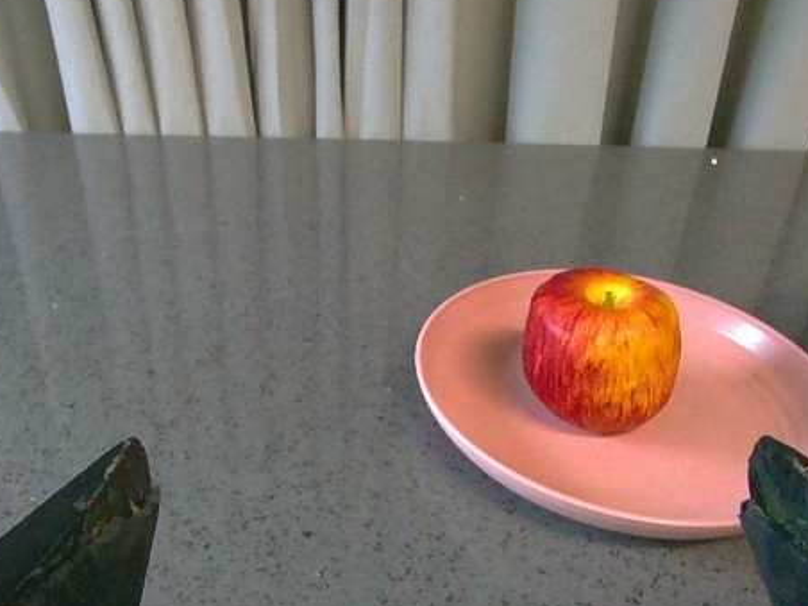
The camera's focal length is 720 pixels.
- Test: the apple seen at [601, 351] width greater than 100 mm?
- No.
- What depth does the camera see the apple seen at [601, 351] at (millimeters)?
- 295 mm.
